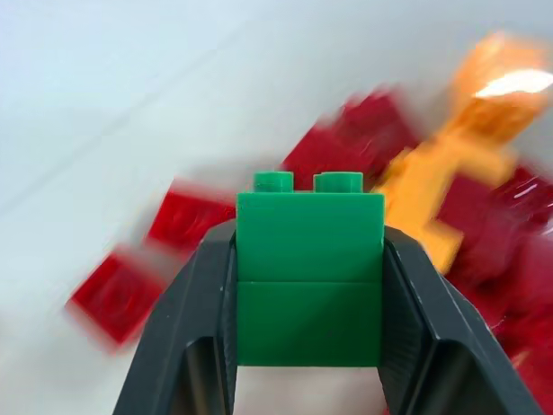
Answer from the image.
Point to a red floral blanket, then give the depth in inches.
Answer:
This image doesn't seem to have a red floral blanket in it.
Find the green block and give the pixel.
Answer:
[310, 277]
